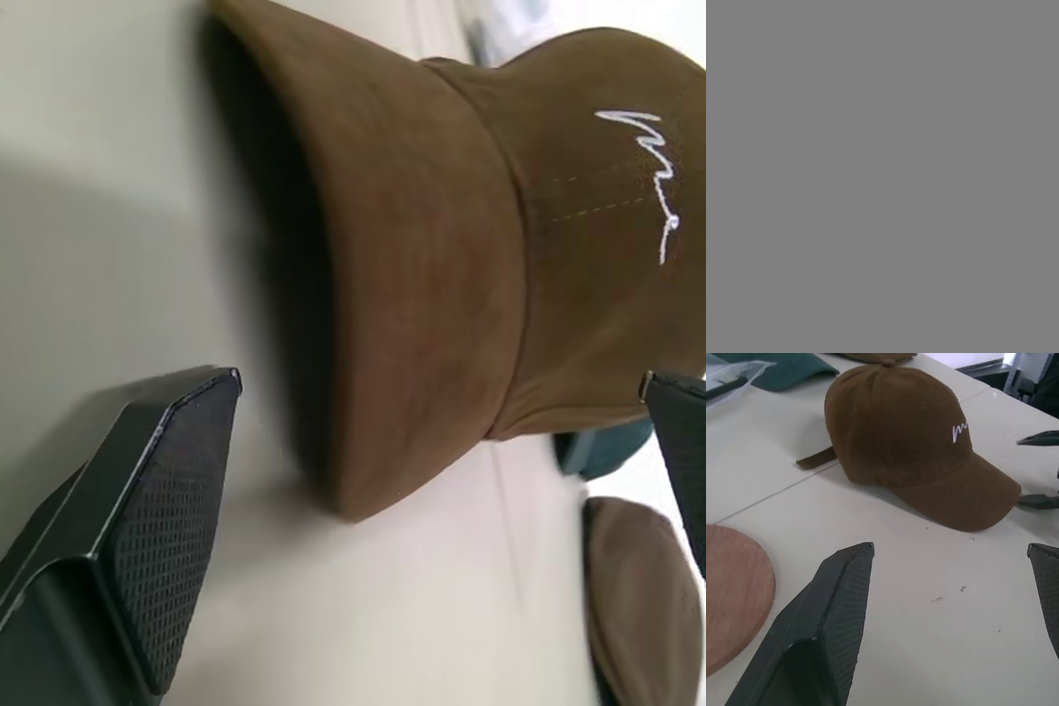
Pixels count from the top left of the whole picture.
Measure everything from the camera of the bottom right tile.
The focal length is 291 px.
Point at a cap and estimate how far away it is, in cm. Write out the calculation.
Position in the image: (910, 442)
Endpoints: (825, 397), (1020, 489)
Span in the image = √((1020 − 825)² + (489 − 397)²) = 216 px
True span ≈ 25.4 cm
Depth = focal length × true span ÷ span in the image = 291 × 25.4 ÷ 216 = 34.2 cm
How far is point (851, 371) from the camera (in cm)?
32.4
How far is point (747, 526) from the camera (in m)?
0.277
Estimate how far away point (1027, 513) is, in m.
0.381
